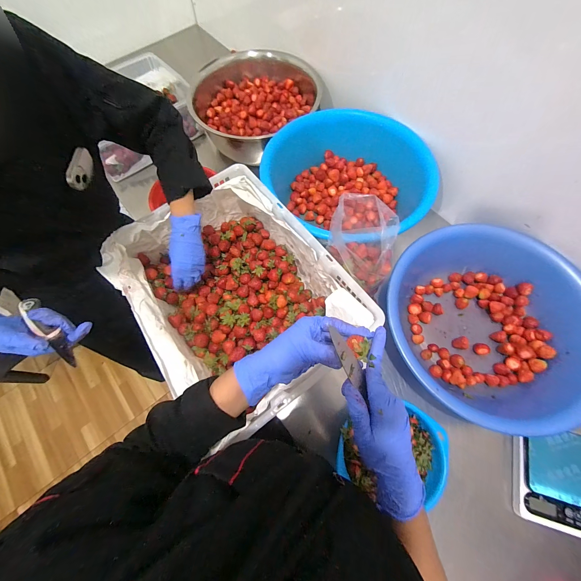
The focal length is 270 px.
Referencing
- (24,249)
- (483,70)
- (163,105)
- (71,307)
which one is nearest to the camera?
(24,249)

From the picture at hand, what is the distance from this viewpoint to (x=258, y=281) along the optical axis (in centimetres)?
61.0

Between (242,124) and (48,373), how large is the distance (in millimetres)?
1440

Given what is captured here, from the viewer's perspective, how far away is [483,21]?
0.576 meters

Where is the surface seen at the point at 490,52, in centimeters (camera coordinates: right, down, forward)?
(44.3, -52.8, 59.5)

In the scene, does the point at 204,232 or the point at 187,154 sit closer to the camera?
the point at 187,154

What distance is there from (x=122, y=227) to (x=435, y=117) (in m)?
0.828

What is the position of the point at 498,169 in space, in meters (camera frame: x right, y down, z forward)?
(0.512, -0.299, 0.661)

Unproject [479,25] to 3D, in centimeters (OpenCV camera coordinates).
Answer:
(41.1, -57.5, 58.2)

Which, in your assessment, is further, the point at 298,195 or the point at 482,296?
the point at 298,195

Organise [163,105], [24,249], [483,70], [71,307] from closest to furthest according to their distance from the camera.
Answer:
[24,249], [163,105], [71,307], [483,70]

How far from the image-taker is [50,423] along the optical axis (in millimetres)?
1226

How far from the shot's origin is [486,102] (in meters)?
0.636

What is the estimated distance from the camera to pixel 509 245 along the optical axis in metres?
0.593

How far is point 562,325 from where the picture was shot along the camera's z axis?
567 millimetres

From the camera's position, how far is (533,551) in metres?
0.536

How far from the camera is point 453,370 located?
58.1cm

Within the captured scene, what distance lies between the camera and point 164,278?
62.3cm

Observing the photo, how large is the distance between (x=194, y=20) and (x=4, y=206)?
1271 millimetres

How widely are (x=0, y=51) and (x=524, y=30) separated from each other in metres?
0.889

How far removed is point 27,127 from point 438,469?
85.7 cm

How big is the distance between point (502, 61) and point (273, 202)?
590 mm

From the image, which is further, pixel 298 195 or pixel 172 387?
pixel 298 195
